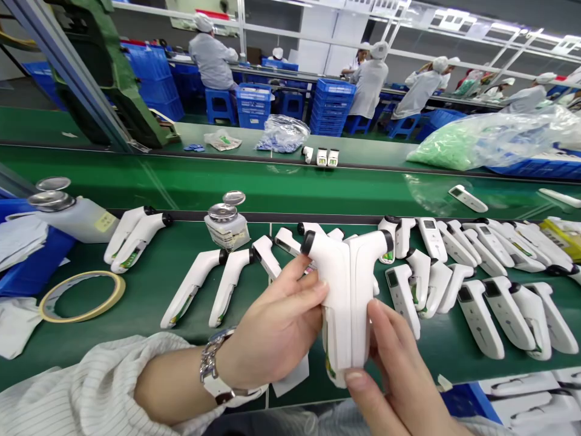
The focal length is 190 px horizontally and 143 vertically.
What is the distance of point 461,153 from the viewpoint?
712 mm

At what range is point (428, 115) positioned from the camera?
3.272m

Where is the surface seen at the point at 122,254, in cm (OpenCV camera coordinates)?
(-27.0, 7.8, 31.4)

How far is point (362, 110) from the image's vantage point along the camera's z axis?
8.170 feet

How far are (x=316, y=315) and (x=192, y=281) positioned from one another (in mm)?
210

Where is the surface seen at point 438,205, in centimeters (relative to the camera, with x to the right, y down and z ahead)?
(74.8, -8.1, 93.1)

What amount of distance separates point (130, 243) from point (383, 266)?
1.527ft

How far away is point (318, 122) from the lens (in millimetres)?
2381

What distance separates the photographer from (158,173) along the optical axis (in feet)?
2.530

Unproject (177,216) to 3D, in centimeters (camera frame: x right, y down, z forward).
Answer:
(-24.3, -0.5, 41.6)

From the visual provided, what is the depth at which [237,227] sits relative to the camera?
0.312m

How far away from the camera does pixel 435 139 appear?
74.2 centimetres

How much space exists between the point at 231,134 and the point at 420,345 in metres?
0.984

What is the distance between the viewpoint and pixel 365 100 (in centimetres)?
238.1

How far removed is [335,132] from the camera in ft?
8.449
